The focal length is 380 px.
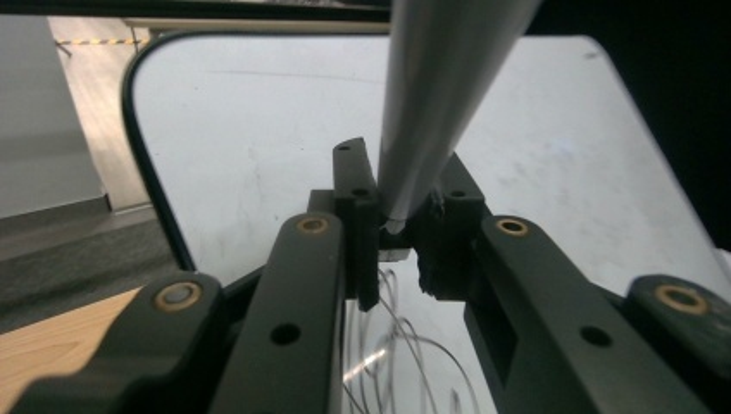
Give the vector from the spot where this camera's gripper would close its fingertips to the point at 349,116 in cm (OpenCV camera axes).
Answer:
(-1.2, -3.4, 5.2)

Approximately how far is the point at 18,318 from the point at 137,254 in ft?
1.08

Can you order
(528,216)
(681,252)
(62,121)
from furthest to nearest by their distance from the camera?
(62,121)
(681,252)
(528,216)

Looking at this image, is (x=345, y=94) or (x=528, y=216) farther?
(x=528, y=216)

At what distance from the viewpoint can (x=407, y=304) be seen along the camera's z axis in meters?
0.14

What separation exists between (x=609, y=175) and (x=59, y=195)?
1.53 metres

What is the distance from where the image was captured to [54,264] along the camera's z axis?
3.760 feet

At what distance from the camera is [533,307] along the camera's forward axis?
5.7cm

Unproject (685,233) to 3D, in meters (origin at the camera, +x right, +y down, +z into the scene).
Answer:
(0.262, 0.022, 0.305)

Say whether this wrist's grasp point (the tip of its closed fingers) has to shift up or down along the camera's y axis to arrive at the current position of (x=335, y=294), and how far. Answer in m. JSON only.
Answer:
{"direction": "down", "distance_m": 0.018}

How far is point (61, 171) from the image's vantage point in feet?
3.97

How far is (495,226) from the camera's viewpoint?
0.259 ft

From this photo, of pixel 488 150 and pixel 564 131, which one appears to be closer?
pixel 488 150

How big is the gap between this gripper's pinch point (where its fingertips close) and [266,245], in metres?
0.04

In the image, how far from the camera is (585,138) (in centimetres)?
26.9

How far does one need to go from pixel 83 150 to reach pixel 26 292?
0.47 metres

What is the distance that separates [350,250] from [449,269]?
0.92 inches

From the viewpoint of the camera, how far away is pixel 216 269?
112 millimetres

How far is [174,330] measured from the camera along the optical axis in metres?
0.05

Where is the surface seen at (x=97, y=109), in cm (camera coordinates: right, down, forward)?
(-95.7, -34.9, 132.3)

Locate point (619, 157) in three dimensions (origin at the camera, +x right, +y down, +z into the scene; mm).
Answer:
(198, -39, 290)

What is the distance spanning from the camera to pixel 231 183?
0.406ft

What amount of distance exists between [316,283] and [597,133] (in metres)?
0.29

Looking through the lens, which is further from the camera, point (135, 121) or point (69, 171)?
point (69, 171)

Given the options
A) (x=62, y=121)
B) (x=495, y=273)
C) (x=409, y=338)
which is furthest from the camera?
(x=62, y=121)

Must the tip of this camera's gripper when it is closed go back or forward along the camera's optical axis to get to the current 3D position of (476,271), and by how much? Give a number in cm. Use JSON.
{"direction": "back", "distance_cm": 2.6}

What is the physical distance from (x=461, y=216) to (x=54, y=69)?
149.2cm
